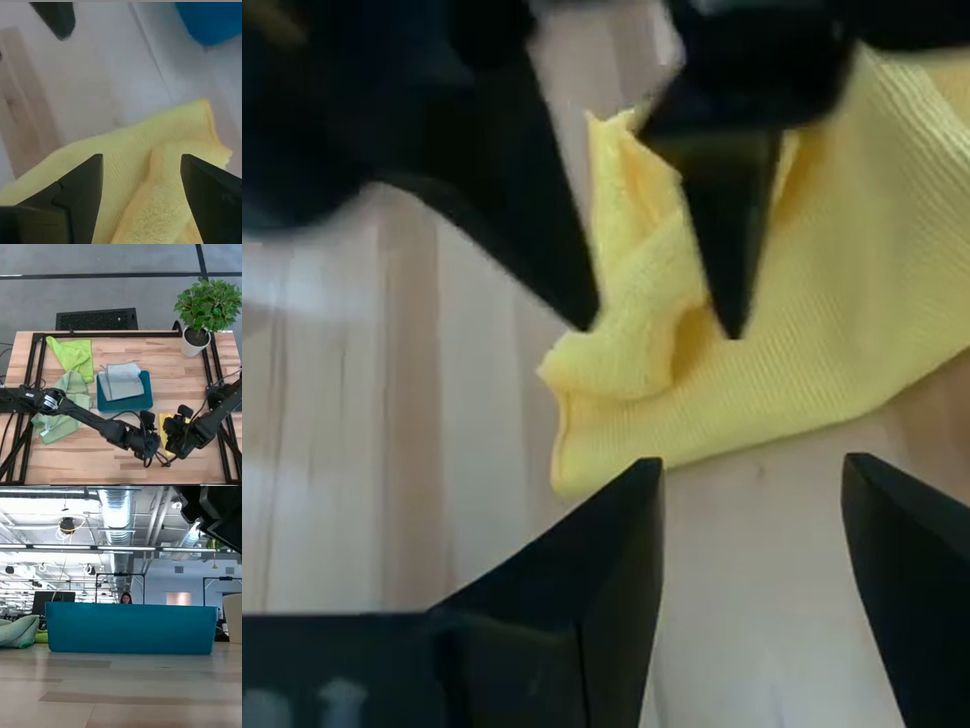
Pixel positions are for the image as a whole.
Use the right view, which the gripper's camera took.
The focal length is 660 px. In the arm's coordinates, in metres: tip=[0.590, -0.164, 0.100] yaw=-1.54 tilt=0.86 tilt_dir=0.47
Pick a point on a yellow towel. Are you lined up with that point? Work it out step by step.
Yellow towel: pixel (886, 241)
Spot straight below the gripper: (874, 554)
Offset right in the image: about 0.021 m
Offset up in the image: about 0.074 m
Image right, in the arm's axes = (cos(yaw), sin(yaw)) = (cos(-1.54), sin(-1.54)) = (0.031, -1.000)
Image up, in the arm's axes = (-sin(yaw), cos(yaw)) = (1.000, 0.031)
Move = offset right * image right + offset up * image up = 0.021 * (0.031, -1.000) + 0.074 * (1.000, 0.031) = (0.075, -0.019) m
Target = tip + move = (0.590, -0.164) + (0.075, -0.019) = (0.665, -0.183) m
Distance to move = sqrt(0.075^2 + (-0.019)^2) = 0.077 m
Lined up (within 0.02 m)? 0.077 >= 0.02, so no
